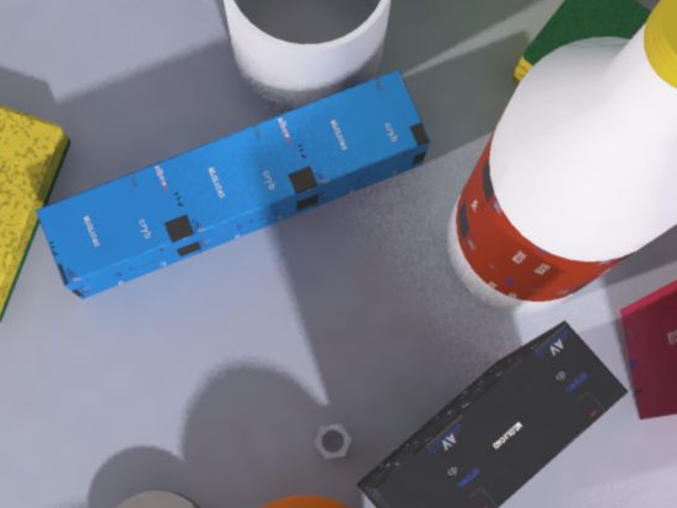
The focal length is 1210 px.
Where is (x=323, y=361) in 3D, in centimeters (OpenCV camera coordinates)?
(-0.7, 5.4, 60.0)

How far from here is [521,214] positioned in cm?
44.2

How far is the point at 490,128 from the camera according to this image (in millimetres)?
623

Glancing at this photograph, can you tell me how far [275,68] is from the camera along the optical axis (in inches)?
22.08

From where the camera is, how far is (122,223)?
56.3 centimetres

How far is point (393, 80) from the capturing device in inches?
22.78

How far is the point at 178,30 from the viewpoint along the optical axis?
629mm

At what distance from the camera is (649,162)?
0.385 metres

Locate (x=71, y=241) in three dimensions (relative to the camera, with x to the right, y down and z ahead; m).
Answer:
(-0.124, -0.006, 0.561)

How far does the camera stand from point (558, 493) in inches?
23.26

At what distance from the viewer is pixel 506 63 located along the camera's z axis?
63.0 centimetres

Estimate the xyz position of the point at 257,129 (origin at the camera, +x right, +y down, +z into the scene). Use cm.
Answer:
(-3.8, -5.9, 57.3)
